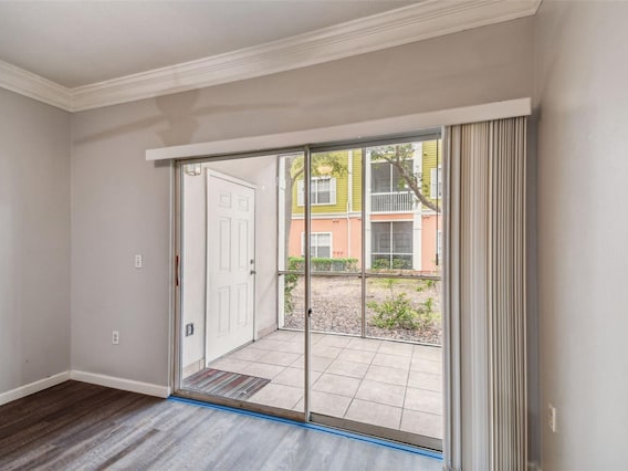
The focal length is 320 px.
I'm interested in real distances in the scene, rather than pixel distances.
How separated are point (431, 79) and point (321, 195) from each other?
4.61 ft

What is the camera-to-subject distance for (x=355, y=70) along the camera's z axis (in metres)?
2.18

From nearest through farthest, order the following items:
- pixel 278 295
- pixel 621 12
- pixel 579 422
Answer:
pixel 621 12, pixel 579 422, pixel 278 295

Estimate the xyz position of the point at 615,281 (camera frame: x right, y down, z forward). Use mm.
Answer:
(974, 149, 1031)

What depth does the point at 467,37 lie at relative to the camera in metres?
1.93

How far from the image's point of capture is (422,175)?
11.0ft

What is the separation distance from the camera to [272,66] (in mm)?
2375

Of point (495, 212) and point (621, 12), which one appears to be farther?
point (495, 212)

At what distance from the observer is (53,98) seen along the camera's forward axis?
9.52ft

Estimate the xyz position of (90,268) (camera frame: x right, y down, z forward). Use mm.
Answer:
(-2098, 307, 2988)

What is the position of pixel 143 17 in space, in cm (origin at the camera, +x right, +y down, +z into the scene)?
(-108, -138, 201)

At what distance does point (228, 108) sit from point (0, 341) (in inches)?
103

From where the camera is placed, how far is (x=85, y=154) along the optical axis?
9.92 feet

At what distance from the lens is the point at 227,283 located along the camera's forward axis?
3.29 meters

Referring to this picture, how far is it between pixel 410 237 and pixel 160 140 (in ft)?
8.98

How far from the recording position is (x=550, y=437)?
158cm

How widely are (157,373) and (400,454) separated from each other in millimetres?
2033

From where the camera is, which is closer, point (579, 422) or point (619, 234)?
point (619, 234)

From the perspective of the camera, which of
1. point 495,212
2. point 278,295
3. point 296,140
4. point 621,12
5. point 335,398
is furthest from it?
point 278,295

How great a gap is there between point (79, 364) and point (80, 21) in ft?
9.38

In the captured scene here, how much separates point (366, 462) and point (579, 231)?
168 centimetres

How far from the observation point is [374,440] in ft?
6.90

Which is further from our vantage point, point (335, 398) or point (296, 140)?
point (335, 398)
